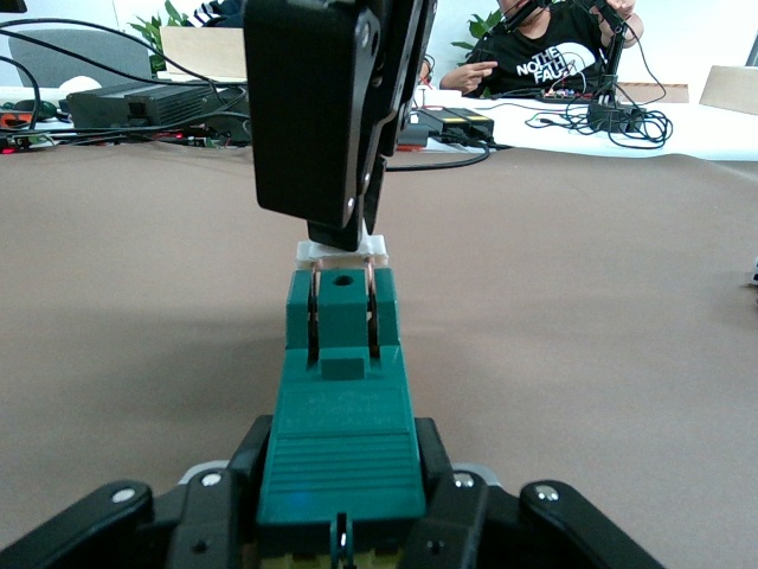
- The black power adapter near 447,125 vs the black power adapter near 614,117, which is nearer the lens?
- the black power adapter near 447,125
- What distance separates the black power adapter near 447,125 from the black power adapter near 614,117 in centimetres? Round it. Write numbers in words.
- thirty-three centimetres
